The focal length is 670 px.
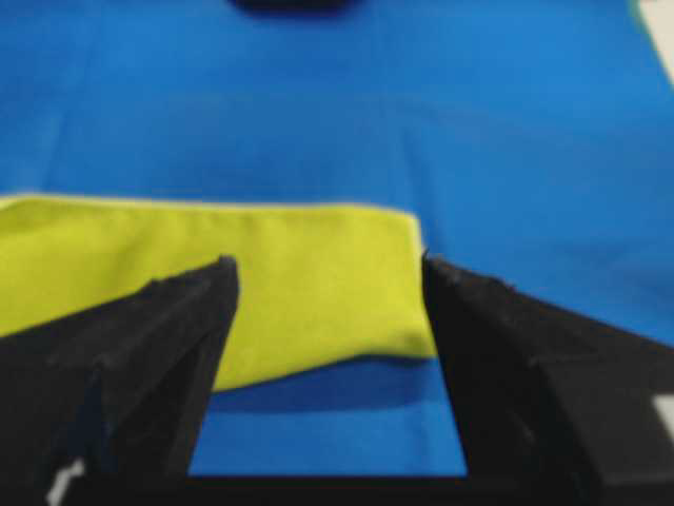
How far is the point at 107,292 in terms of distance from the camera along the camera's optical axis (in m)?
0.43

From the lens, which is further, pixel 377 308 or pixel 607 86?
pixel 607 86

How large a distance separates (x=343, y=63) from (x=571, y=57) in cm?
21.1

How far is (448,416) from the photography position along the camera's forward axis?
38.9 cm

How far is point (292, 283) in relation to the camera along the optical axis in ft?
1.41

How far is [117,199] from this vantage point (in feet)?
1.65

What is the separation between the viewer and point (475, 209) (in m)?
0.50

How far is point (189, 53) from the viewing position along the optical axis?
62.1 cm

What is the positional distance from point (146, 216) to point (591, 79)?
40.5cm

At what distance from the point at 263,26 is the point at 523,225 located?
1.073 feet

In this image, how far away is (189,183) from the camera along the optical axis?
0.51 metres

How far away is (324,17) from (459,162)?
233mm

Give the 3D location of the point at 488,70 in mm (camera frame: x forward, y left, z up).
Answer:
(605, -147, 161)

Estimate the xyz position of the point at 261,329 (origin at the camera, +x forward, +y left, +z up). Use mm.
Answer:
(410, 39, -49)

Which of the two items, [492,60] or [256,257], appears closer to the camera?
[256,257]

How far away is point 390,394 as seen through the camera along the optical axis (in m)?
0.40

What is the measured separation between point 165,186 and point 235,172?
2.12 inches

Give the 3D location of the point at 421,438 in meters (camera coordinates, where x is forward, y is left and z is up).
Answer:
(0.380, -0.055, -0.107)

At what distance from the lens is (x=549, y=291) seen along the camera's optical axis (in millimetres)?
447

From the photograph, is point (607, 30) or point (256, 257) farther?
point (607, 30)

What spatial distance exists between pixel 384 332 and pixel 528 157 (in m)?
0.21
